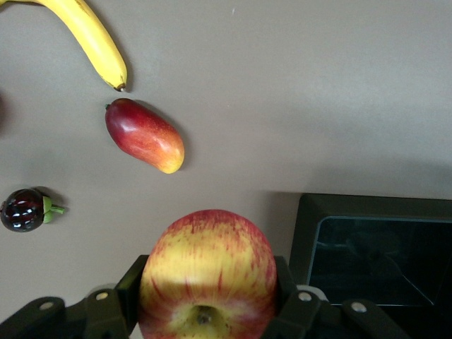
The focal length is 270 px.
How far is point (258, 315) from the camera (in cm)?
11.8
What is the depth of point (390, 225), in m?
0.474
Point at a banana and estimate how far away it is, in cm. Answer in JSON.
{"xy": [75, 14], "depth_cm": 32.1}
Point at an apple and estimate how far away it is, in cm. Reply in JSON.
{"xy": [207, 285], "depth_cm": 11.3}
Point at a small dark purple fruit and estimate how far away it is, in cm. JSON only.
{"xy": [27, 208], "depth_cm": 38.1}
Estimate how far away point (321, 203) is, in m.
0.397
